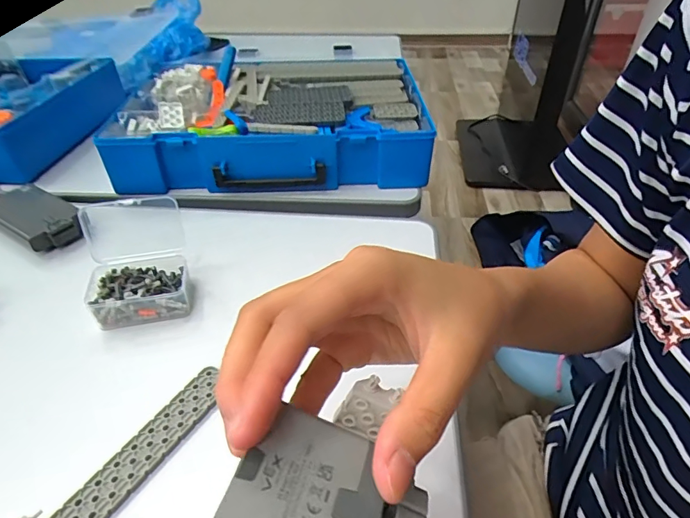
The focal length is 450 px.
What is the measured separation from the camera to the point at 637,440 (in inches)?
10.67

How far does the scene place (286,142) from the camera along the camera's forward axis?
469 millimetres

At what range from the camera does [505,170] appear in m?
1.64

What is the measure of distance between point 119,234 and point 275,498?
1.305 ft

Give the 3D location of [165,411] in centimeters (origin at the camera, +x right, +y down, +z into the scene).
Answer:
(-11.8, 10.0, 29.7)

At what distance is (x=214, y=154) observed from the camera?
18.92 inches

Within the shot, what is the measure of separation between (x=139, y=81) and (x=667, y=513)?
83.1cm

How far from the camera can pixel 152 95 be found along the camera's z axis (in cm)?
57.6

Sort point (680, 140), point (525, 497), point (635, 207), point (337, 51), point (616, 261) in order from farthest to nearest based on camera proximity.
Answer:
point (337, 51)
point (525, 497)
point (616, 261)
point (635, 207)
point (680, 140)

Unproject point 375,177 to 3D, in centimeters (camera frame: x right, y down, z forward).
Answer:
(3.5, -9.3, 51.3)

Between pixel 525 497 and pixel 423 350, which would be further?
pixel 525 497

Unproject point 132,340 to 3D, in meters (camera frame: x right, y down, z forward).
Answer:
(-0.164, 0.063, 0.349)

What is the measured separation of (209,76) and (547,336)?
54.4 cm

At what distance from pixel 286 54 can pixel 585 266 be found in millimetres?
789

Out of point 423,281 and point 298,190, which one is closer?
point 423,281

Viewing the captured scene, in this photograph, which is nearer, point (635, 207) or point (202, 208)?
point (635, 207)

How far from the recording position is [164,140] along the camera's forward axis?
47.3 centimetres

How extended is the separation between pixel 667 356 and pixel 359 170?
34.2 centimetres

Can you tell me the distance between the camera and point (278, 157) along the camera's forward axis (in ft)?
1.57

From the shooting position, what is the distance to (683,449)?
232 mm

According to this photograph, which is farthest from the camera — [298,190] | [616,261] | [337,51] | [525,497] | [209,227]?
[337,51]

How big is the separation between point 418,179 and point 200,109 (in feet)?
1.00

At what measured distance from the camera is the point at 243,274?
16.23 inches
